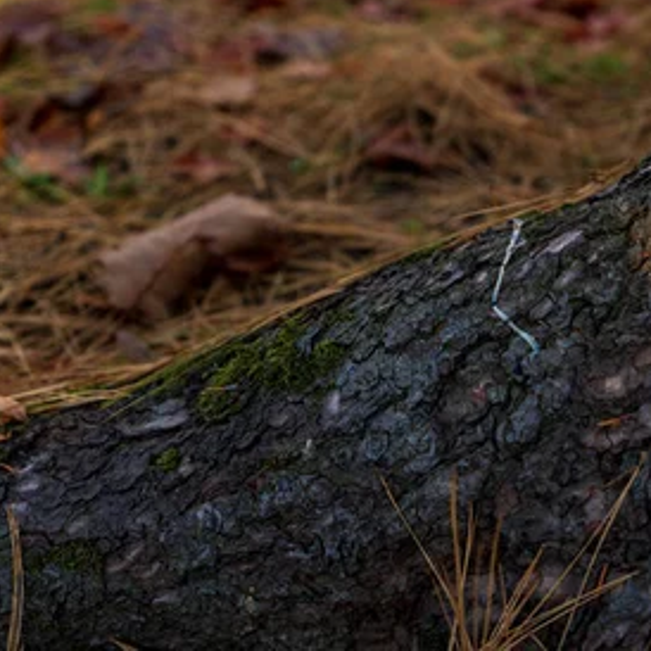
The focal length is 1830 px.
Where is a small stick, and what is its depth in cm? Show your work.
Position in the image: (497, 288)
Endpoints: (514, 219), (533, 352)
Apparent size = √((533 - 514)² + (352 - 219)²) = 134 px
Physical size ≈ 5.0 cm
Depth = focal length × physical size / apparent size = 1830 × 5.0 / 134 = 68.3 cm
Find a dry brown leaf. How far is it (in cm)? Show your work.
Position in the image: (188, 253)
Endpoints: (105, 291), (279, 215)
Apparent size = √((279 - 105)² + (291 - 215)²) = 190 px
Physical size ≈ 9.0 cm
Depth = focal length × physical size / apparent size = 1830 × 9.0 / 190 = 86.7 cm
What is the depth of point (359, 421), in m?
0.670
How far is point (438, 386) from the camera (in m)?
0.668
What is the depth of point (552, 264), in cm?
67.8
